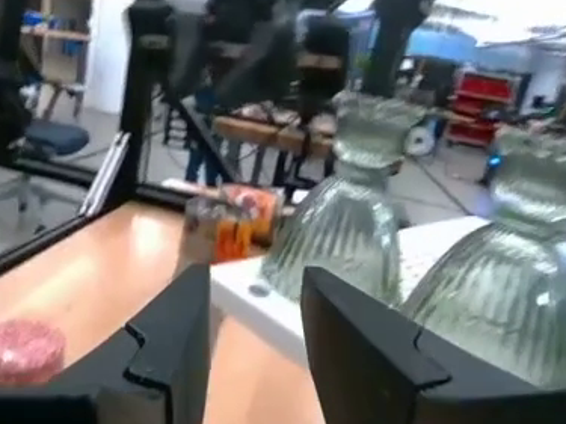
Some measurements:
The point at (x=252, y=402) lies at roughly 39 centimeters from the camera.
The point at (x=347, y=227) lies at roughly 22 centimeters from the camera.
The point at (x=509, y=39) lies at roughly 473 centimeters from the camera.
The point at (x=64, y=307) lies at roughly 45 centimeters from the camera.
The point at (x=560, y=58) lies at roughly 470 centimeters from the camera.
The point at (x=141, y=219) lies at roughly 72 centimeters from the camera.
